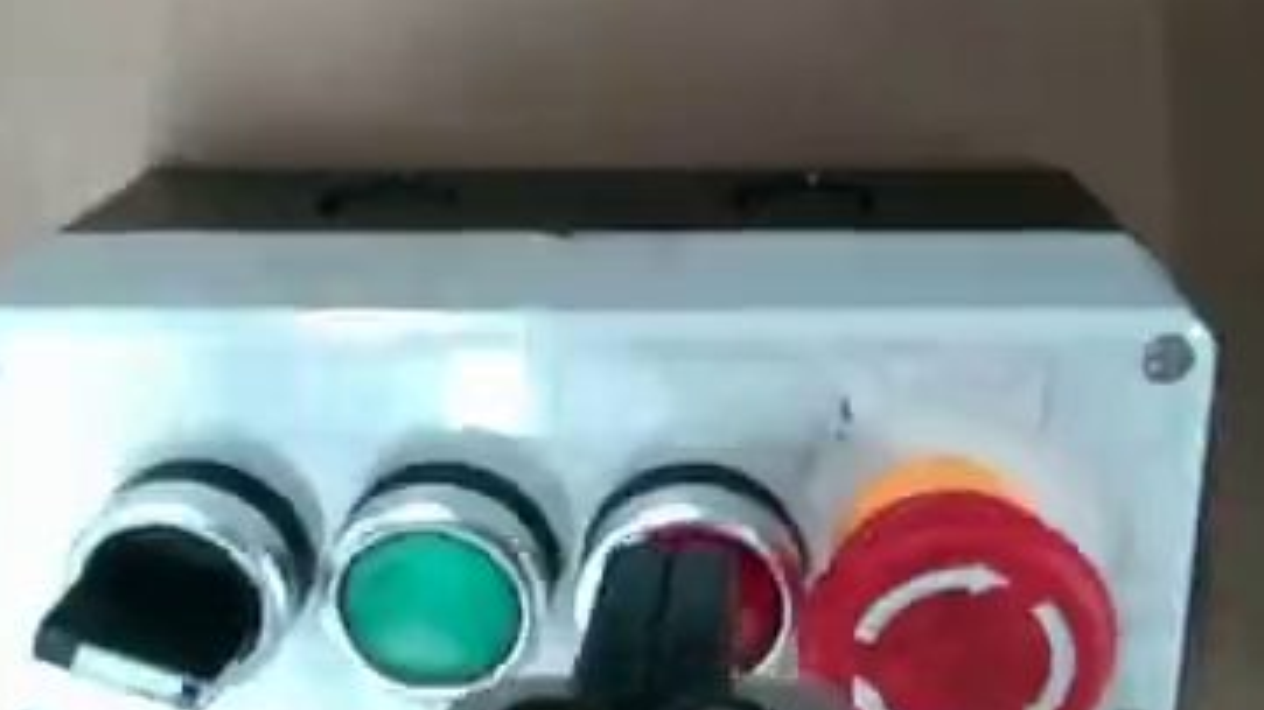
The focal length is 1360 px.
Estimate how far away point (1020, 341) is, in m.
0.177
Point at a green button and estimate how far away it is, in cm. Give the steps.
Location: (428, 599)
Edges: (341, 608), (523, 608)
Apparent size = 523 - 341 = 182 px
Physical size ≈ 2.3 cm
Distance from the camera = focal length × physical size / apparent size = 1360 × 2.3 / 182 = 17.2 cm
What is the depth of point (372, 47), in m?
0.231
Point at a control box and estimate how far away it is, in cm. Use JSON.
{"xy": [302, 442], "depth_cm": 17.8}
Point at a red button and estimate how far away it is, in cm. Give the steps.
Location: (957, 613)
Edges: (799, 629), (1113, 616)
Apparent size = √((1113 - 799)² + (629 - 616)²) = 314 px
Physical size ≈ 3.8 cm
Distance from the camera = focal length × physical size / apparent size = 1360 × 3.8 / 314 = 16.5 cm
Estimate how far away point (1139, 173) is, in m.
0.238
